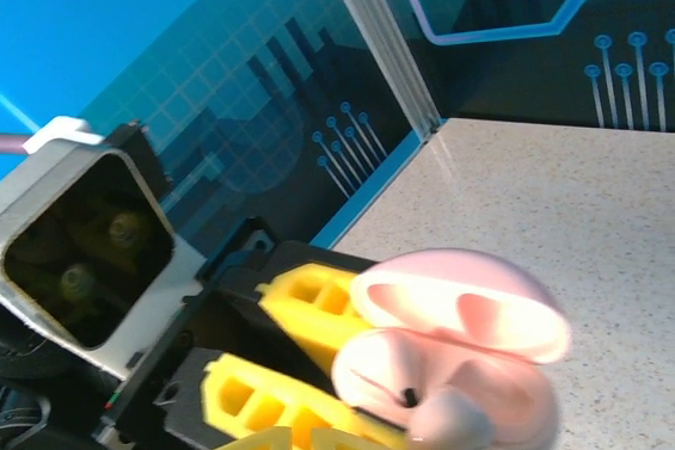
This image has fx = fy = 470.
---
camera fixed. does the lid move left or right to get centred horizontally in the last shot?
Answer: Left.
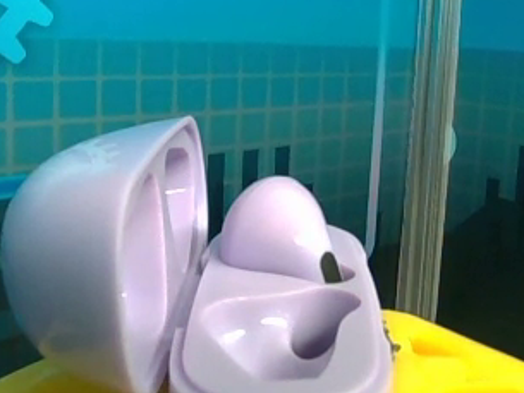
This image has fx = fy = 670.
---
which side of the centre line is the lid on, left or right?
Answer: Left.
